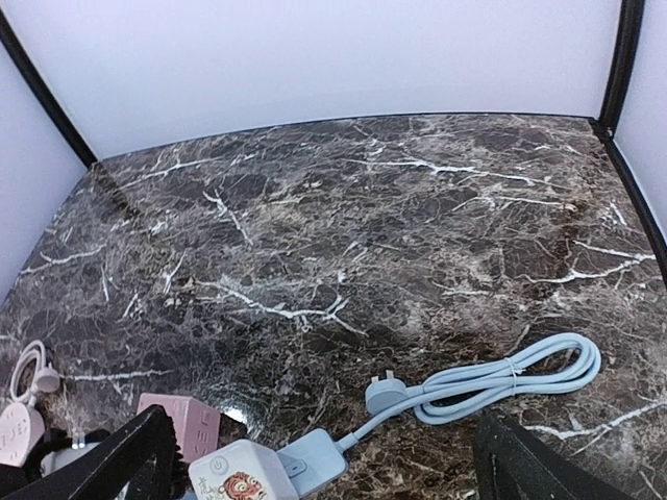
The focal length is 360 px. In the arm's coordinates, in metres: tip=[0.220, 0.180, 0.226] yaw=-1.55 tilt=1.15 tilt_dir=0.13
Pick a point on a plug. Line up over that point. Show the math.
Plug: at (386, 393)
Where the gripper would land: (383, 474)
Gap right in the picture: about 0.008 m
Gap up in the picture: about 0.065 m
Picture right, in the arm's axes = (cos(yaw), sin(yaw)) = (cos(-1.55), sin(-1.55)) = (0.021, -1.000)
Picture up, in the arm's axes = (-sin(yaw), cos(yaw)) = (1.000, 0.021)
Move = gap right * picture right + gap up * picture up = 0.008 * (0.021, -1.000) + 0.065 * (1.000, 0.021) = (0.065, -0.007) m
New position = tip + move = (0.220, 0.180) + (0.065, -0.007) = (0.285, 0.173) m
Length of the move = sqrt(0.065^2 + (-0.007)^2) = 0.065 m
Lined up already (within 0.02 m)? 0.065 >= 0.02, so no
